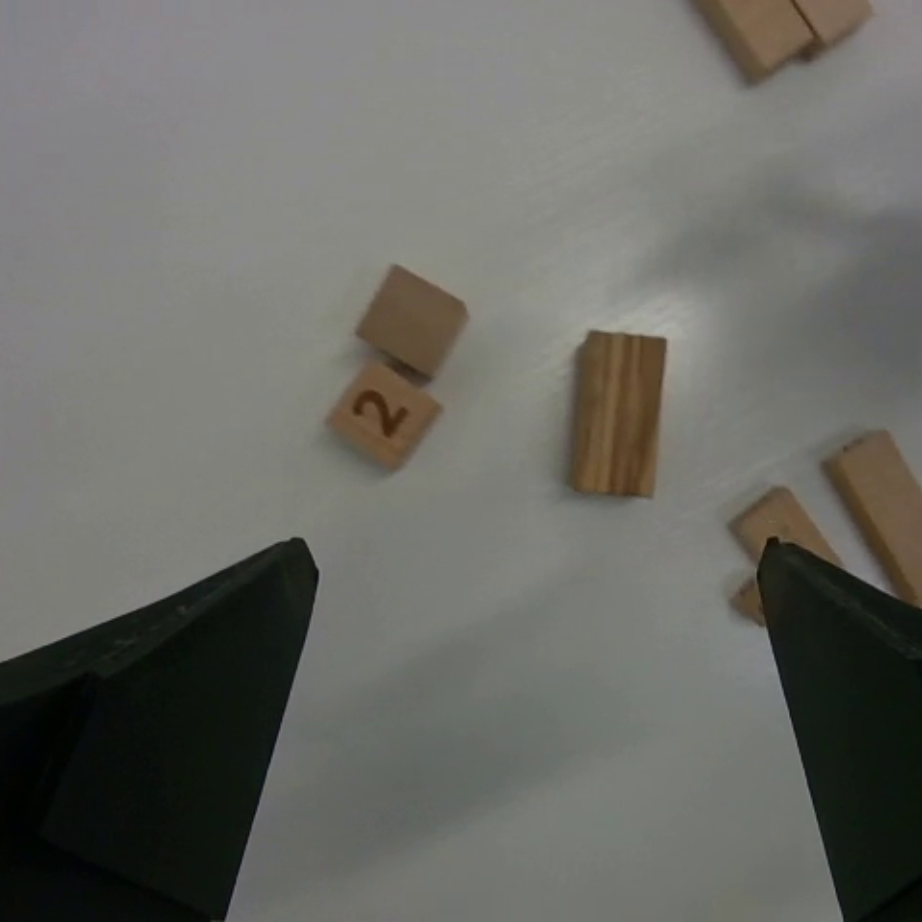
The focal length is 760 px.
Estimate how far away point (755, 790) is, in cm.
31.2
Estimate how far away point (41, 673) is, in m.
0.081
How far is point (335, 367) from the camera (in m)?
0.298
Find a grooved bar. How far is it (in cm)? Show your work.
Position in the image: (617, 412)
Edge pixels: (608, 494), (623, 333)
Size in pixels = sqrt((623 - 608)^2 + (494 - 333)^2) = 162 px
Real size ≈ 5.9 cm
Depth = focal length * real size / size in pixels = 760 * 5.9 / 162 = 27.7 cm
